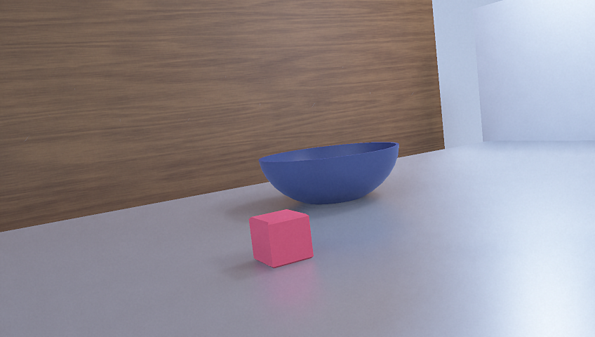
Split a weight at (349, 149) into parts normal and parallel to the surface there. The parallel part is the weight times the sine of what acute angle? 79 deg.
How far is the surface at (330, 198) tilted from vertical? 57 deg.
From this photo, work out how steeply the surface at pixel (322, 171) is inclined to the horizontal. 70 deg.
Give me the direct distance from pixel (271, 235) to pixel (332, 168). 170 mm.
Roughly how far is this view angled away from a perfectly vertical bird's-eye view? 84 deg.
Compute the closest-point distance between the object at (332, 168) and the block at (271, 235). 125 mm.
